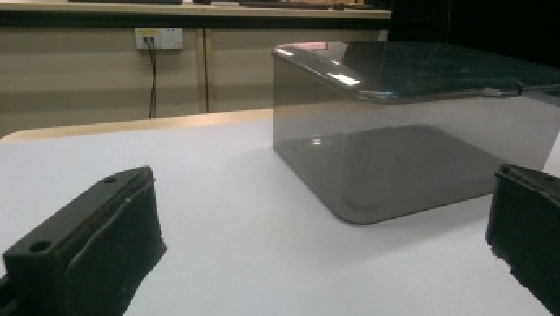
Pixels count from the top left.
the spot at pixel 109,204 camera range: 0.072 m
the spot at pixel 124,245 distance from the spot at pixel 275,310: 0.134 m
farther from lens, the spot at pixel 281,251 or the spot at pixel 124,245: The spot at pixel 281,251
the spot at pixel 109,47 z distance from camera: 1.298 m
